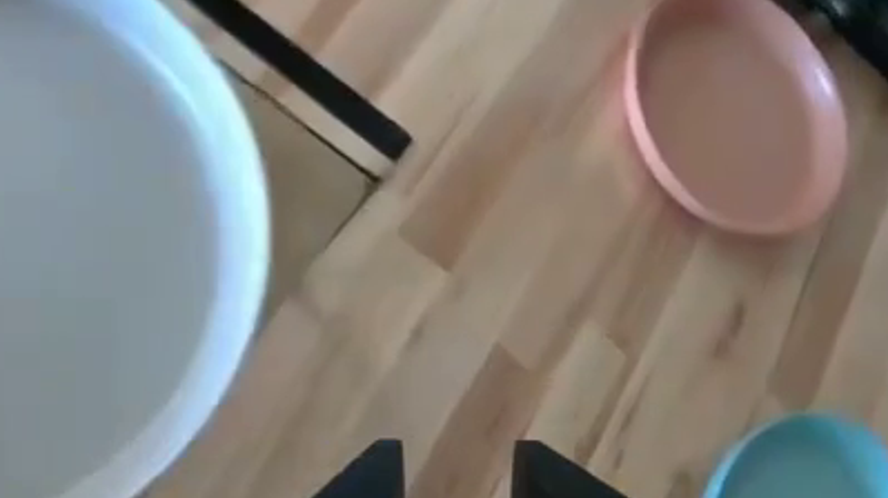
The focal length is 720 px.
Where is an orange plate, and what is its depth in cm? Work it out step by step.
Position in the image: (731, 85)
Opposite edges: (643, 19), (829, 204)
Span in the image = √((829 - 643)² + (204 - 19)²) = 262 px
Actual span ≈ 19.5 cm
Distance from the camera = focal length × actual span / span in the image = 720 × 19.5 / 262 = 53.6 cm
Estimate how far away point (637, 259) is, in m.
0.468
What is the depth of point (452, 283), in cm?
41.9
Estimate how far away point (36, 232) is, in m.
0.210
